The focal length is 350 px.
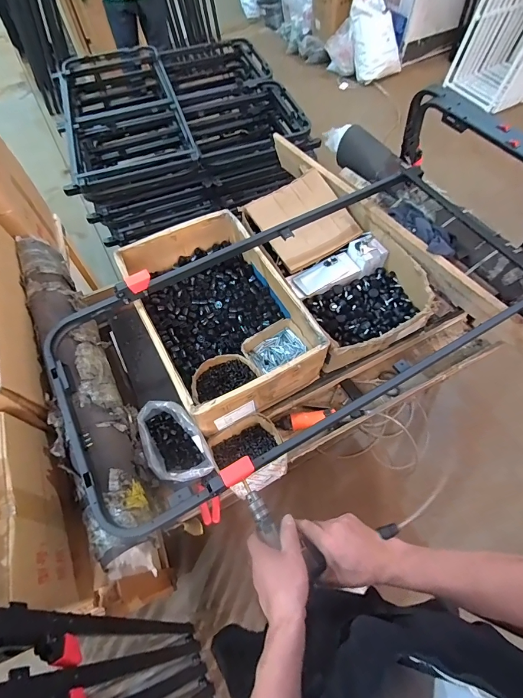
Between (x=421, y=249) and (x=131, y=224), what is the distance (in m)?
1.224

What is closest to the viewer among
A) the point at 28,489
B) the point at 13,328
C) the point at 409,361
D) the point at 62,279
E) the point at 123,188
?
the point at 28,489

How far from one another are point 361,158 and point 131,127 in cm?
119.9

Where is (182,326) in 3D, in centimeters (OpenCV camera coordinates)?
(-21.9, -6.1, 96.6)

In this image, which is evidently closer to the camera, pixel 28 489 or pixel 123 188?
pixel 28 489

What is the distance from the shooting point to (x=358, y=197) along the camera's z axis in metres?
1.023

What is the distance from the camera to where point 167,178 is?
150.0cm

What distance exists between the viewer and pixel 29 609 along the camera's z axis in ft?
1.729

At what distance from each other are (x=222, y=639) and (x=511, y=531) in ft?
4.830

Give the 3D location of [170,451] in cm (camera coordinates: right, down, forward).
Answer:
(-21.3, 24.1, 81.8)

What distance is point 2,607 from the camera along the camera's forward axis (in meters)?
0.483

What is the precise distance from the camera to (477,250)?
0.864m

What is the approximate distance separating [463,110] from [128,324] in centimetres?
103.7

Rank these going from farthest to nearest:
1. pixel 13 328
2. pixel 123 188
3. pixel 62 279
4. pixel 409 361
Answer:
pixel 123 188 → pixel 409 361 → pixel 62 279 → pixel 13 328

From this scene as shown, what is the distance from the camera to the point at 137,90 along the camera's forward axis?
2.122 metres

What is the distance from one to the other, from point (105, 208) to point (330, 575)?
59.88 inches

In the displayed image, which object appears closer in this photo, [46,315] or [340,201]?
[46,315]

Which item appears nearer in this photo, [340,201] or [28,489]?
[28,489]

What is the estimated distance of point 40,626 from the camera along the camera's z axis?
0.513 meters

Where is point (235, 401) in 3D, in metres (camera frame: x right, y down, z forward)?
(-0.054, 0.110, 0.736)

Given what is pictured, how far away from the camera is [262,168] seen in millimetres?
1478

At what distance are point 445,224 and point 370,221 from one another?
194mm

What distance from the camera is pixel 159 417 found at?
83.5cm
